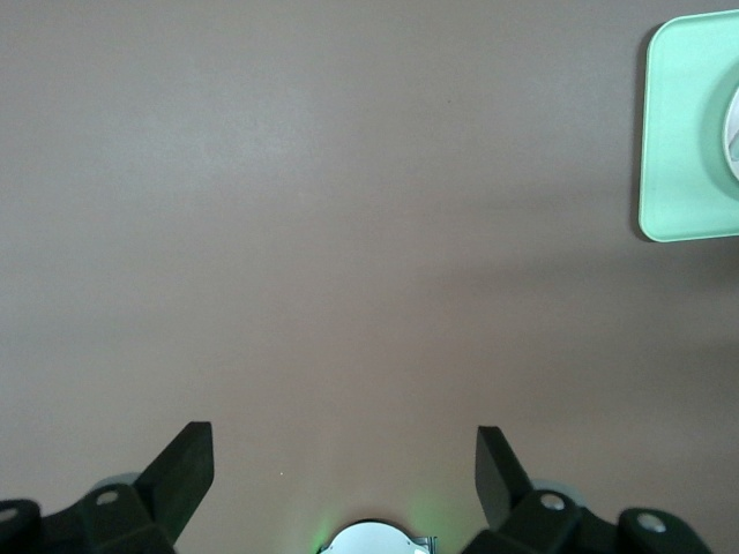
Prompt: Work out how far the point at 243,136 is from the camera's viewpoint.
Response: 22.5 in

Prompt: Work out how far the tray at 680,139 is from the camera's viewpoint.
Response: 21.9 in

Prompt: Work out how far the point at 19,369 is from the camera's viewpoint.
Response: 26.1 in

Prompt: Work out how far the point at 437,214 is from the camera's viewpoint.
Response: 23.2 in

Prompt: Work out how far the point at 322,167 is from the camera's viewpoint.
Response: 22.8 in

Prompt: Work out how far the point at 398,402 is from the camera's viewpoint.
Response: 25.9 in

